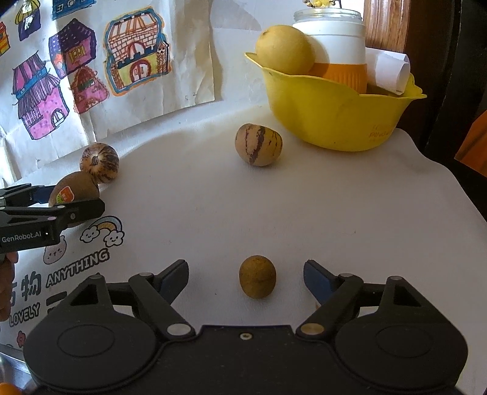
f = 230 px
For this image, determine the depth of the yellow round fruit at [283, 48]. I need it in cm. 16.1 centimetres.
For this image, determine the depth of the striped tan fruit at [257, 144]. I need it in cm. 21.3 centimetres.
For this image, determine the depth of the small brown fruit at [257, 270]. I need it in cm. 14.4 centimetres.
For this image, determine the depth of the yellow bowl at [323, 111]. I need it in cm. 19.4 centimetres.
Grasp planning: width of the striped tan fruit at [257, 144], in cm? 4.8 centimetres.
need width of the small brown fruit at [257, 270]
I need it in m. 0.025 metres.
